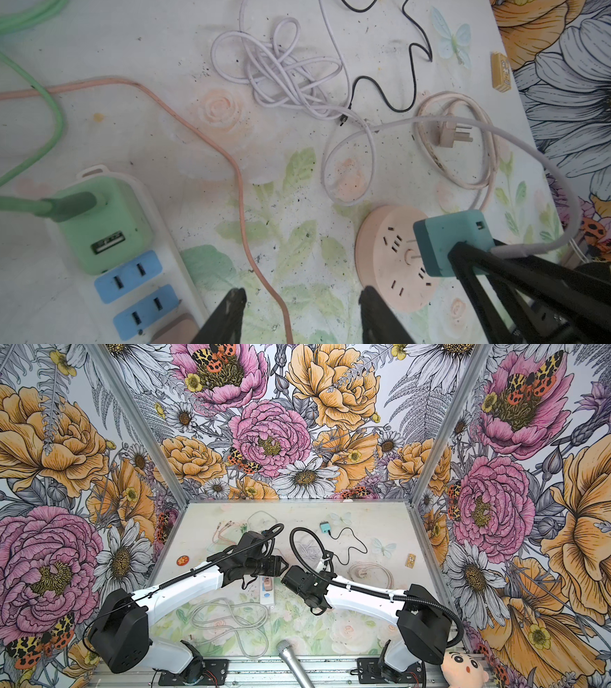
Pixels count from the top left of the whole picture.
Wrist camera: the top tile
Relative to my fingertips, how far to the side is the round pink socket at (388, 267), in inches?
It's 3.5 inches to the right.

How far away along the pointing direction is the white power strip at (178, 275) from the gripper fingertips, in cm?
It's 5.2 centimetres.

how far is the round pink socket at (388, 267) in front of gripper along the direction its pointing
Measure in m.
Still 0.105 metres.

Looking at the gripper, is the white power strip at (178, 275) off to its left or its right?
From what I can see, left.

